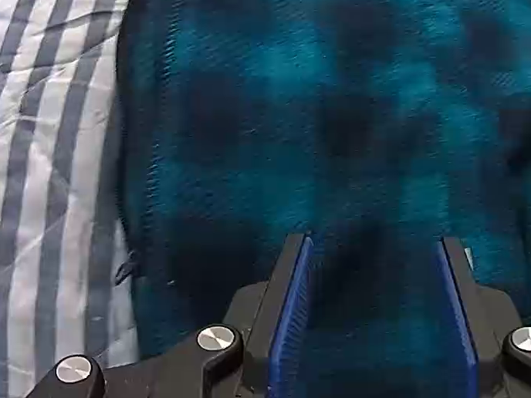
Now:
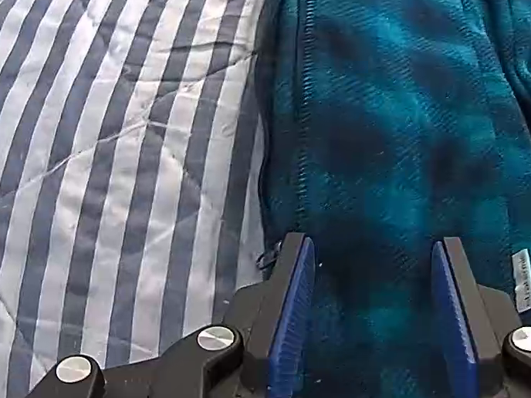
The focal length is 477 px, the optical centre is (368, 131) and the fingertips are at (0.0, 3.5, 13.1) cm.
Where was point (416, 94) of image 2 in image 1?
[315, 45]
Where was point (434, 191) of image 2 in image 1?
[335, 171]
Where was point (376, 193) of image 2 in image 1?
[246, 182]
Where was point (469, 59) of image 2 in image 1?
out of view
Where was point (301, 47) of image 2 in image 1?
[168, 4]
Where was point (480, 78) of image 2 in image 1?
[419, 14]
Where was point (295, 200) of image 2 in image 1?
[144, 199]
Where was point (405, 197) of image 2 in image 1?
[290, 183]
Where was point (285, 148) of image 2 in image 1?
[142, 132]
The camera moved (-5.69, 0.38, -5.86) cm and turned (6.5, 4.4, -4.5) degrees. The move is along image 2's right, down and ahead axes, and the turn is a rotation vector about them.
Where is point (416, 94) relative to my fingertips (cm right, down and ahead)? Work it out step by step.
In image 1: (315, 45)
Lens distortion: small
Corrected for the turn = (315, 45) rotated by (-6.5, -4.4, 4.5) degrees = (283, 94)
Parallax in x = 283 - 416 = -133 px
Pixels from centre = 283 - 368 = -85 px
Depth = (focal length · move right - pixels from centre · move ahead) / parallax = (477 · (-5.69) - (-85) · (-5.86)) / (-133) = (-2714.13 - 498.1) / (-133) = -3212.23 / (-133) = 24.2 cm
Right of the camera = (x - centre x) · depth / focal length = (416 - 368) · 24.2 / 477 = 2.4 cm
Down from the camera = (y - centre y) · depth / focal length = (94 - 131) · 24.2 / 477 = -1.9 cm
From the fingertips = (right, down, depth) - fingertips = (2.4, -1.9, 24.2) - (0.0, 3.5, 13.1) = (2.4, -5.4, 11.1) cm
Between the fingers? no
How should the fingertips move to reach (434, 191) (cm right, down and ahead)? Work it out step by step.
In image 1: (335, 171)
Lens distortion: small
Corrected for the turn = (335, 171) rotated by (-6.5, -4.4, 4.5) degrees = (292, 223)
Parallax in x = 292 - 434 = -142 px
Pixels from centre = 292 - 368 = -76 px
Depth = (focal length · move right - pixels from centre · move ahead) / parallax = (477 · (-5.69) - (-76) · (-5.86)) / (-142) = (-2714.13 - 445.36) / (-142) = -3159.49 / (-142) = 22.2 cm
Right of the camera = (x - centre x) · depth / focal length = (434 - 368) · 22.2 / 477 = 3.1 cm
Down from the camera = (y - centre y) · depth / focal length = (191 - 131) · 22.2 / 477 = 2.8 cm
From the fingertips = (right, down, depth) - fingertips = (3.1, 2.8, 22.2) - (0.0, 3.5, 13.1) = (3.1, -0.7, 9.1) cm
Between the fingers? no
